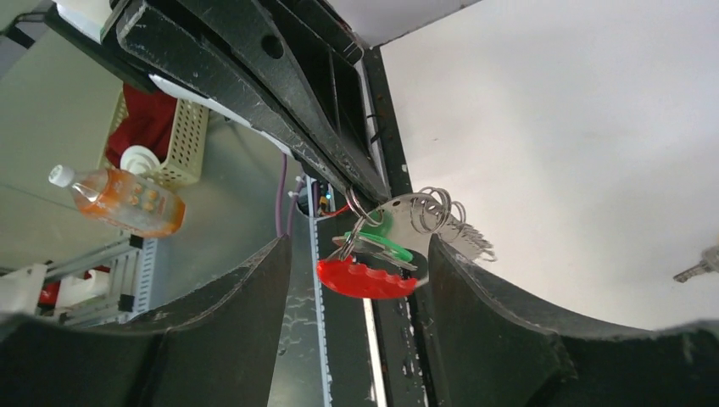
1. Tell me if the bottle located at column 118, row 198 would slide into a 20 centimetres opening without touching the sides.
yes
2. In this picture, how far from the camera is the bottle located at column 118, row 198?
I'd say 568 millimetres.
